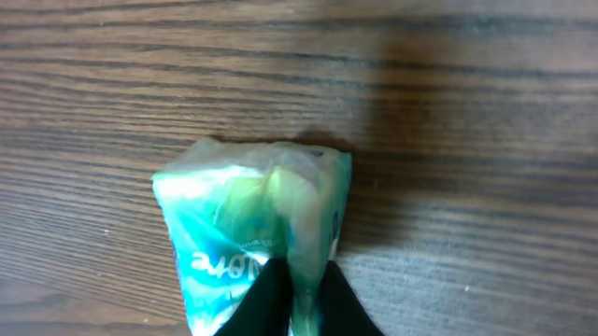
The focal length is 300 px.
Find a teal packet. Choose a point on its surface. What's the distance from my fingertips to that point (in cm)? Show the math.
Where the fingertips would meet: at (296, 276), depth ≈ 9.5 cm
Teal packet: at (252, 196), depth ≈ 8.9 cm
Ahead = object depth - fingertip depth = 8.9 - 9.5 = -0.6 cm
Right of the fingertips ≈ -1.3 cm
Down from the fingertips ≈ -2.6 cm
Distance = √(ahead² + right² + down²) = √((-0.6)² + (-1.3)² + (-2.6)²) = 3.0 cm
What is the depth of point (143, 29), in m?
0.094
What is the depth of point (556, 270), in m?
0.086
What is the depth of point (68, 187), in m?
0.129
